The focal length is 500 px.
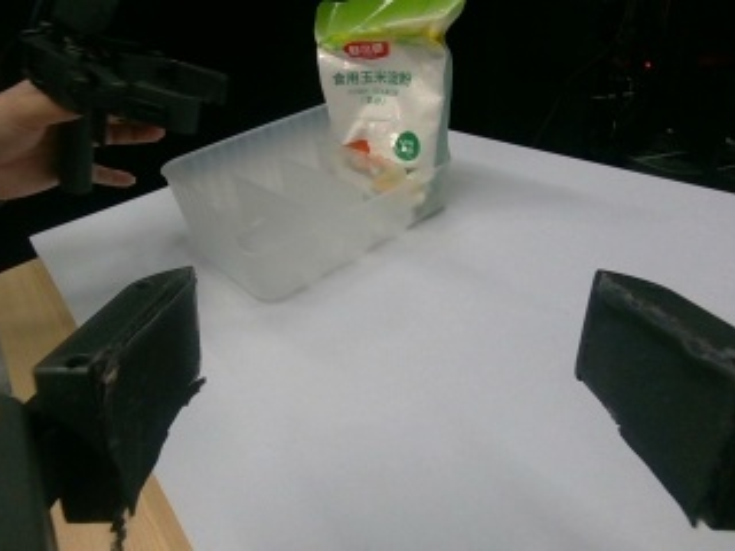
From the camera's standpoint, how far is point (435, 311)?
0.367m

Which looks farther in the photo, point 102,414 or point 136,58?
point 136,58

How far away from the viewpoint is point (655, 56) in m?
1.892

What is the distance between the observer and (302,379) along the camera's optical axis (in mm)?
323

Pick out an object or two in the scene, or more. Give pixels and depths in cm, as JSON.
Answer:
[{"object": "bag", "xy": [387, 104], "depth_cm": 44.4}, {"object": "container", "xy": [276, 219], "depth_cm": 43.8}]

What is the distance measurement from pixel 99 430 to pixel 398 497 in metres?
0.215

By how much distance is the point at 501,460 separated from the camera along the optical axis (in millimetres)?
262

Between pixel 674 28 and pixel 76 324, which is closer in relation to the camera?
pixel 76 324

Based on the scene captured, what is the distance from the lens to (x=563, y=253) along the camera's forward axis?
0.408 meters

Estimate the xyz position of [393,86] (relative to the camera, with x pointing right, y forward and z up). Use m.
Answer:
(0.022, 0.434, 0.164)

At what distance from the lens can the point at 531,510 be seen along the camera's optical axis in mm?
239

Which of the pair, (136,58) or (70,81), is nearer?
(70,81)

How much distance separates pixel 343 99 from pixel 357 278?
0.170 meters

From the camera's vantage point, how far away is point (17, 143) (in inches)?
12.86

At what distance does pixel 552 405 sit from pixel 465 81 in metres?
1.457

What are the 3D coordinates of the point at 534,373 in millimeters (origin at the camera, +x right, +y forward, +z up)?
(100, 309, -59)

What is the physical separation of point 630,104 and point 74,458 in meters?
2.122

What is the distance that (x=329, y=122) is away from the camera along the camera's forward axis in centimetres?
51.8
